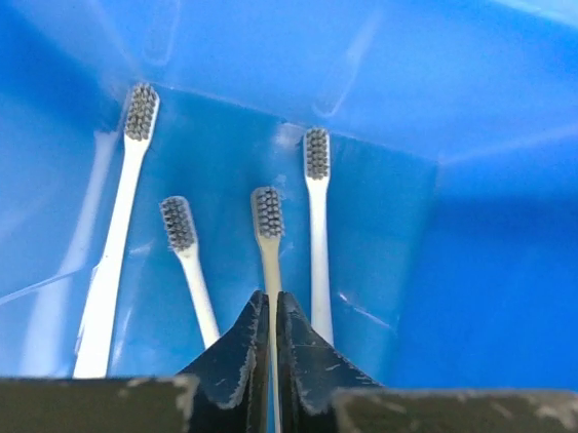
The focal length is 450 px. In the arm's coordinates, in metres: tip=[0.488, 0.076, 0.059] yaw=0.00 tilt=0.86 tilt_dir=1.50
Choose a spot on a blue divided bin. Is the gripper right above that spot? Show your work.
Blue divided bin: pixel (509, 110)
Where the gripper would land: (266, 292)
Error right in the image ≈ 0.065 m
Error up in the image ≈ 0.058 m
Image right, in the arm's axes = (cos(yaw), sin(yaw)) = (cos(0.00), sin(0.00)) = (1.000, 0.000)
Image up, in the arm's axes = (-sin(yaw), cos(yaw)) = (0.000, 1.000)
Move = error right · image right + error up · image up = 0.065 · (1.000, 0.000) + 0.058 · (0.000, 1.000) = (0.065, 0.058) m
New position = tip + move = (0.488, 0.076) + (0.065, 0.058) = (0.553, 0.134) m
Length of the move = √(0.065² + 0.058²) = 0.087 m
Lined up (within 0.02 m)? 0.087 ≥ 0.02, so no
